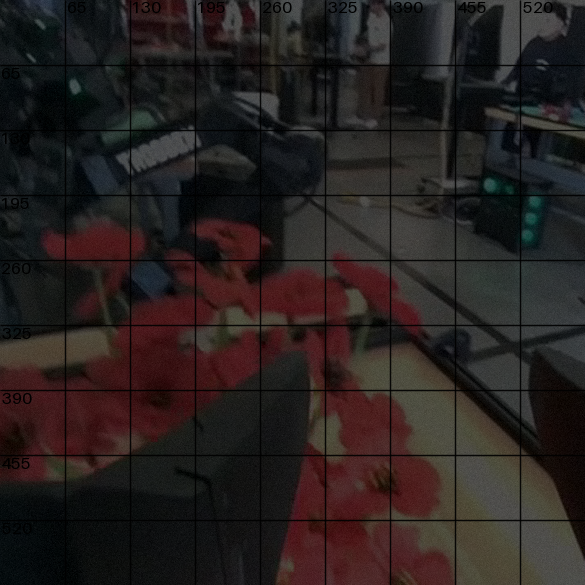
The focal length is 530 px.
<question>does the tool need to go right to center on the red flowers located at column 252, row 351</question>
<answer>No.</answer>
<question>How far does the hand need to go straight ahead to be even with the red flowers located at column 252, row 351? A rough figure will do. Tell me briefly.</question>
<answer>Looks like 5 centimeters.</answer>
